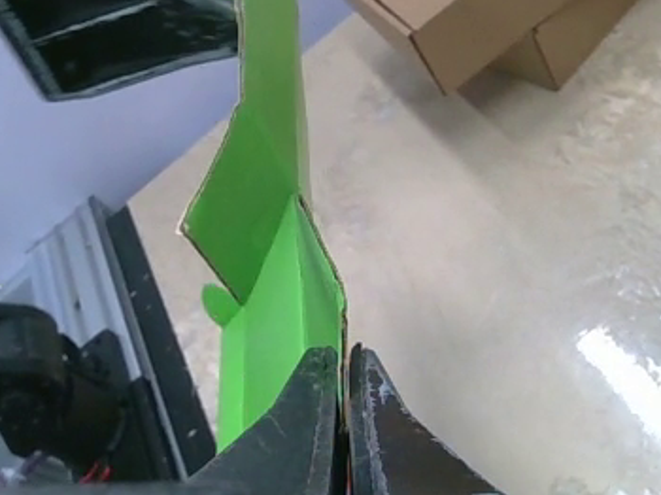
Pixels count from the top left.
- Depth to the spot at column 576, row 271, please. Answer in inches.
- 18.5 inches.
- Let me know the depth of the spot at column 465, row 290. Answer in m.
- 0.507 metres.
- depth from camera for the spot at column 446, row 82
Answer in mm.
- 513 millimetres.
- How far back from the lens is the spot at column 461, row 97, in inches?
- 23.9 inches.
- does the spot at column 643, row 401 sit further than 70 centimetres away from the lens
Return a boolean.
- False
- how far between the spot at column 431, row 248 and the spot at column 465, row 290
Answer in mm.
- 48 millimetres.
